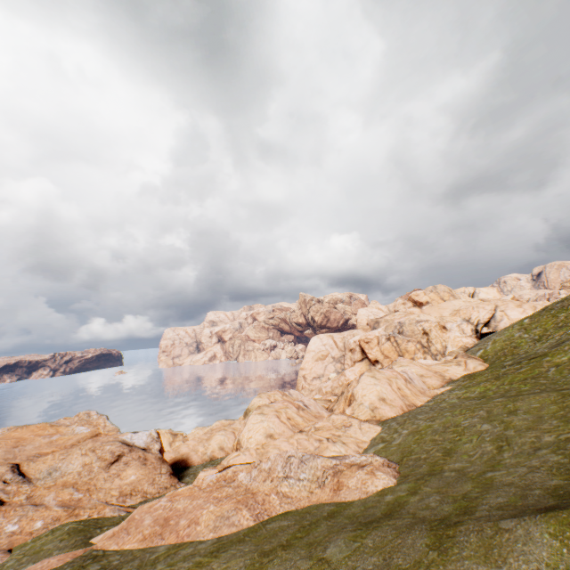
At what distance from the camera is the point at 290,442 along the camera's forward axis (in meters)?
26.0

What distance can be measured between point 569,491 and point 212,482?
18675mm

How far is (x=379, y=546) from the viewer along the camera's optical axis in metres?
9.45

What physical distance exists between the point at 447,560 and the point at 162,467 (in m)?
30.3

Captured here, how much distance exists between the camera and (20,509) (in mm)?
21375

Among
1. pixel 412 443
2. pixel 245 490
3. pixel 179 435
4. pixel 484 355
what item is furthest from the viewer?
pixel 484 355

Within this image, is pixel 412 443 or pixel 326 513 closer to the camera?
pixel 326 513

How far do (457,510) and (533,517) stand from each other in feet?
12.2

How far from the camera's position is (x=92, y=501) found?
911 inches

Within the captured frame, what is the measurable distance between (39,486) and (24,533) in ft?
17.1

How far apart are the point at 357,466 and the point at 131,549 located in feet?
44.3

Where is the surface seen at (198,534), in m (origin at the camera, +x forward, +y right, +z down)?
(15.11, -4.60, 13.24)

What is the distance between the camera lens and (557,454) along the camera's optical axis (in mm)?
13656

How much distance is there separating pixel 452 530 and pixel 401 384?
108 feet

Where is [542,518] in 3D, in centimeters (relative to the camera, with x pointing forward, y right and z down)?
(734, 664, 602)

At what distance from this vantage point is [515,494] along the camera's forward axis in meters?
10.6

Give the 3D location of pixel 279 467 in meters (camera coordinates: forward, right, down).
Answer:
(18.92, -0.38, 12.09)

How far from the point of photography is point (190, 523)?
15805mm

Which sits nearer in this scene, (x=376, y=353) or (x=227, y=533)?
(x=227, y=533)

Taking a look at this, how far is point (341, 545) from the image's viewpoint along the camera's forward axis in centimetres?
1029

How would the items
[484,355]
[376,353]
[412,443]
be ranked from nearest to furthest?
1. [412,443]
2. [484,355]
3. [376,353]

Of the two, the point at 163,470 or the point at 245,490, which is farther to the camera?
the point at 163,470

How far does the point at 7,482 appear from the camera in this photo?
1007 inches
